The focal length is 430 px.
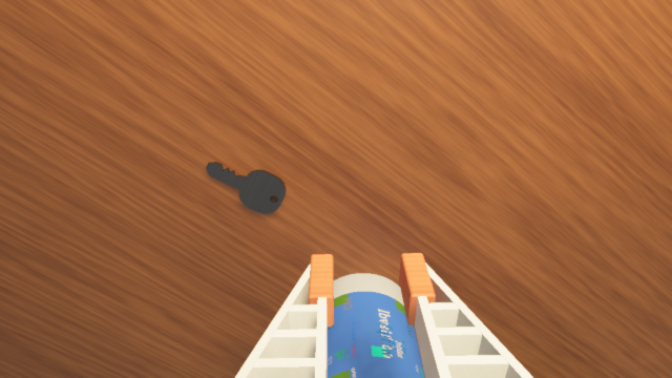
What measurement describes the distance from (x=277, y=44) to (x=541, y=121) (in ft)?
0.400

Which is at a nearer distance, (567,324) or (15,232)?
(15,232)

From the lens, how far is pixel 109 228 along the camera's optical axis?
222 millimetres

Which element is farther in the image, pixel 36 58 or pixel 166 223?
pixel 166 223

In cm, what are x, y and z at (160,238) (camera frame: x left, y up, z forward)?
(9.2, -2.6, 22.4)

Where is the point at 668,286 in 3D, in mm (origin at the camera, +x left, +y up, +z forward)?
(-181, -53, 234)

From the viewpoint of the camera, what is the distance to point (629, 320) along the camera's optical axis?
24.5cm

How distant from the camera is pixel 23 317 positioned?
0.815 feet

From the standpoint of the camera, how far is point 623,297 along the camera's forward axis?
0.780 feet

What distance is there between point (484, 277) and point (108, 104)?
206 millimetres

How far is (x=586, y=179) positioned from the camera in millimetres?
207

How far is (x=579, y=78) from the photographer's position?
0.186 metres

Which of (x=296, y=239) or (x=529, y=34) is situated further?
(x=296, y=239)

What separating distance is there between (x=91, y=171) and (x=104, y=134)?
2.1 centimetres

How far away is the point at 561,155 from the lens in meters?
0.202

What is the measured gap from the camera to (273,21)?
177 millimetres

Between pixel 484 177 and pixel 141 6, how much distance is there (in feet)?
0.555

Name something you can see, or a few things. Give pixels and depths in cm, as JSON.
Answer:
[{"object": "key", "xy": [252, 187], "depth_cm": 20.7}]
